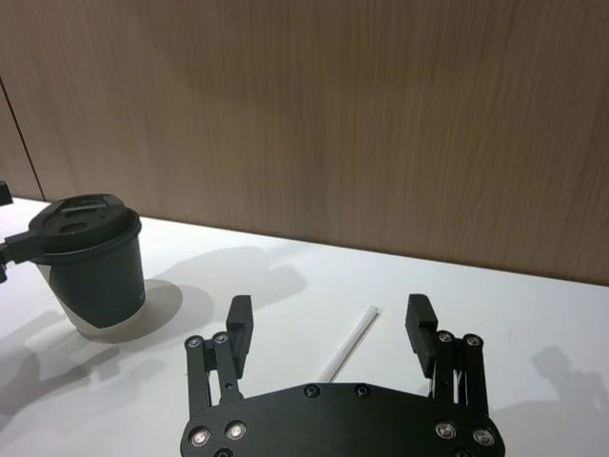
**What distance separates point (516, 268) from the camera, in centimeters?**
40.3 cm

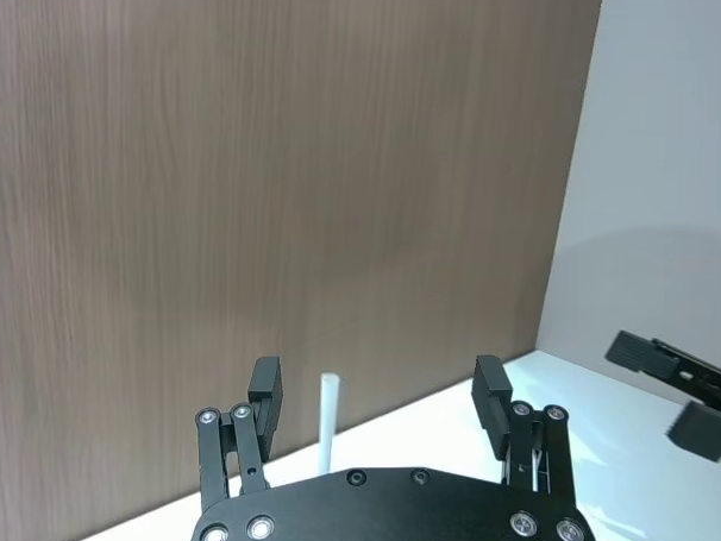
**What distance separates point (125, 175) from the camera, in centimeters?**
32.7 cm

